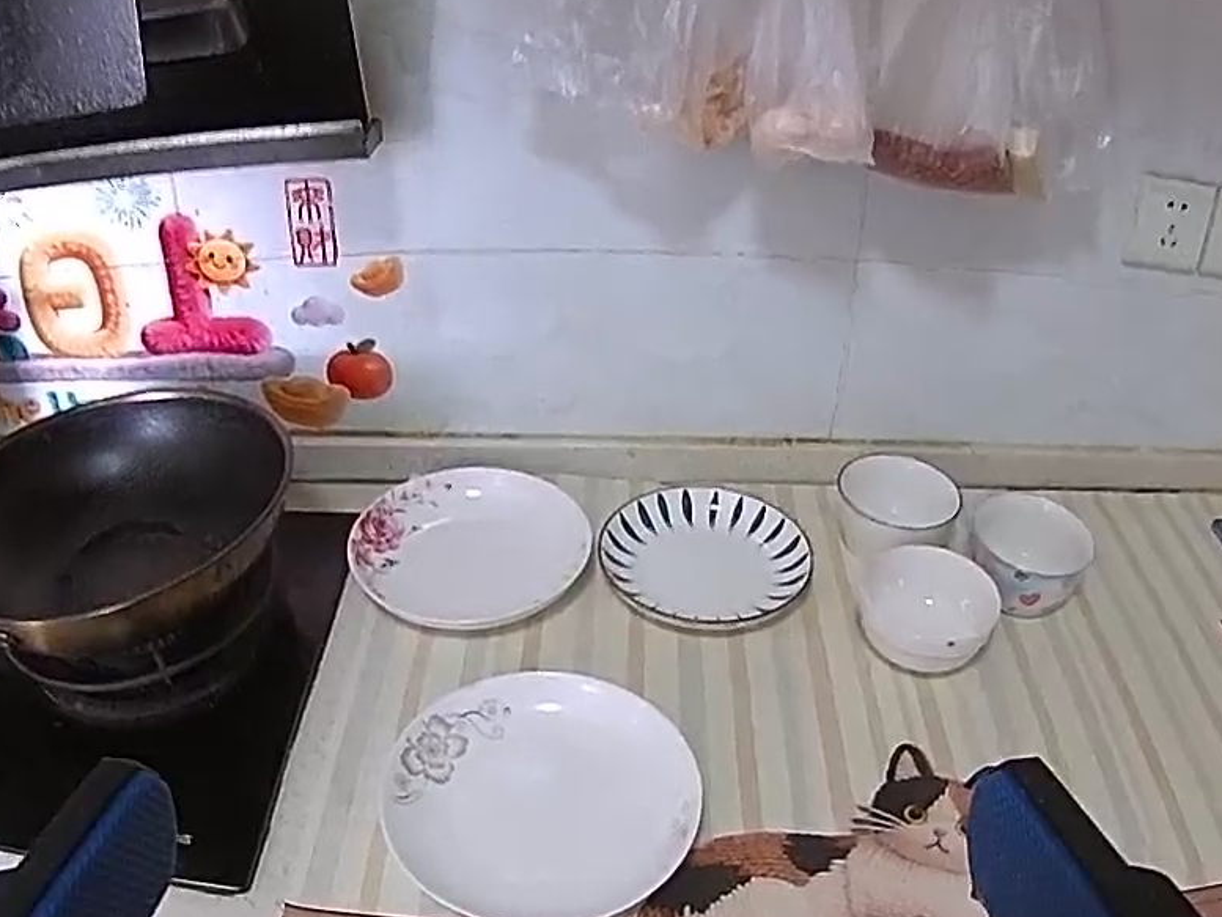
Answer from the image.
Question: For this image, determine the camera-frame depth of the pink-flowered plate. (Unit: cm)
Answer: About 84.1cm.

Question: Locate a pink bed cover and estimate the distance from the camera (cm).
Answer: No pink bed cover in view, so I can't say.

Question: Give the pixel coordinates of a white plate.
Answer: (x=544, y=798)

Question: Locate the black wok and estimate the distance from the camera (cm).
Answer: (x=106, y=529), 73.9cm

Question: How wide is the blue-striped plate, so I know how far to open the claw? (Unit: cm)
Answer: Roughly 18.4cm.

